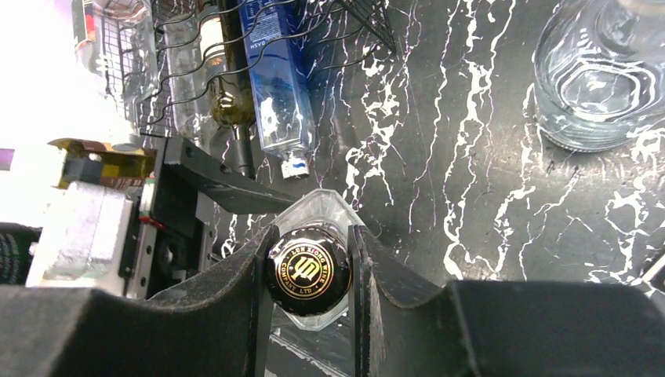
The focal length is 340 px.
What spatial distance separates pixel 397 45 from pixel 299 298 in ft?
1.244

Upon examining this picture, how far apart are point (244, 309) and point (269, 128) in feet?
1.135

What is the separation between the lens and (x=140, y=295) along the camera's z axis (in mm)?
204

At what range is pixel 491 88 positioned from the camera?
0.357 meters

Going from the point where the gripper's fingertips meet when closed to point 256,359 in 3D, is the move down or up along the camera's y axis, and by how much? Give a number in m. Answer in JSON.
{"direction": "down", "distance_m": 0.034}

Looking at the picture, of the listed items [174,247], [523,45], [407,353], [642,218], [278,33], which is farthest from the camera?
[278,33]

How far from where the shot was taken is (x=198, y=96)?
0.475 meters

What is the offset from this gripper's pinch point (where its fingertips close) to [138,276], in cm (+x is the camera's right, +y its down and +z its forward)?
(-10.9, 3.3, 5.2)

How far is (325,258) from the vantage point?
11.3 centimetres

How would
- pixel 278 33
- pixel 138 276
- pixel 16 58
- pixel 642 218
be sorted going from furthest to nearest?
1. pixel 16 58
2. pixel 278 33
3. pixel 642 218
4. pixel 138 276

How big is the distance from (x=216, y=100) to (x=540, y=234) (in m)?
0.422

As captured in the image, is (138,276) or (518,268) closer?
(138,276)

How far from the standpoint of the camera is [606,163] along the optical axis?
306 millimetres

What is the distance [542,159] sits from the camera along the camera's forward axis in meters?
0.332

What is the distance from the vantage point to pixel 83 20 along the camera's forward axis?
0.411 m

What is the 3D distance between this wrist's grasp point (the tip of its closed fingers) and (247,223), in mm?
408

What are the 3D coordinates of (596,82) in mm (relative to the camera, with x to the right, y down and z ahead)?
(161, -67, 206)

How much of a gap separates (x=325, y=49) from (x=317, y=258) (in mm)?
416

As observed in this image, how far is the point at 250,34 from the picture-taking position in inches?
16.83

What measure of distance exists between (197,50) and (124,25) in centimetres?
9.2

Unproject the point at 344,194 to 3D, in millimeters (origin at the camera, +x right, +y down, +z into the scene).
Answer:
(15, 3, 446)

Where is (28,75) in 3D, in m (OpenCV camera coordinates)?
(-0.560, -0.213, 0.619)

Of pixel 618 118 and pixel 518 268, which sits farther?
pixel 518 268

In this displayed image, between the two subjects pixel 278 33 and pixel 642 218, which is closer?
pixel 642 218

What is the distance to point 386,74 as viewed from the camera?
419 millimetres

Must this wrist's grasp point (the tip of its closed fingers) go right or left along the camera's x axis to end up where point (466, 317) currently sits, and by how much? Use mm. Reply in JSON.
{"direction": "right", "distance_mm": 21}

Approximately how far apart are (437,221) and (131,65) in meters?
0.439
